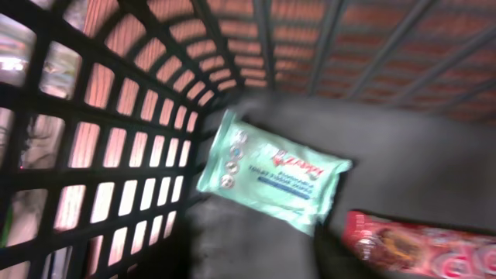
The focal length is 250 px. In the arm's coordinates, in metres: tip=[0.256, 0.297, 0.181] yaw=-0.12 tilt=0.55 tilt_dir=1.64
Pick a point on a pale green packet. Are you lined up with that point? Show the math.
Pale green packet: pixel (264, 171)
Where the gripper would land: (266, 188)
Gap right in the picture ≈ -0.001 m
Gap up in the picture ≈ 0.017 m
Picture right, in the arm's axes = (cos(yaw), sin(yaw)) = (cos(-0.12), sin(-0.12)) = (0.993, -0.120)
Picture up, in the arm's axes = (-sin(yaw), cos(yaw)) = (0.120, 0.993)
Move = gap right × picture right + gap up × picture up = -0.001 × (0.993, -0.120) + 0.017 × (0.120, 0.993) = (0.001, 0.017) m
Goal = tip + move = (0.256, 0.297) + (0.001, 0.017) = (0.257, 0.314) m
Distance to move = √(0.001² + 0.017²) = 0.017 m
Lined up (within 0.02 m)? 0.017 < 0.02, so yes
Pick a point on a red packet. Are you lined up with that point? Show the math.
Red packet: pixel (417, 249)
Where the gripper would land: (266, 188)
Gap right in the picture ≈ 0.133 m
Gap up in the picture ≈ -0.049 m
Picture right, in the arm's axes = (cos(yaw), sin(yaw)) = (cos(-0.12), sin(-0.12)) = (0.993, -0.120)
Picture up, in the arm's axes = (-sin(yaw), cos(yaw)) = (0.120, 0.993)
Move = gap right × picture right + gap up × picture up = 0.133 × (0.993, -0.120) + (-0.049) × (0.120, 0.993) = (0.126, -0.065) m
Goal = tip + move = (0.256, 0.297) + (0.126, -0.065) = (0.382, 0.232) m
Distance to move = √(0.126² + (-0.065)²) = 0.142 m
Lined up (within 0.02 m)? 0.142 ≥ 0.02, so no
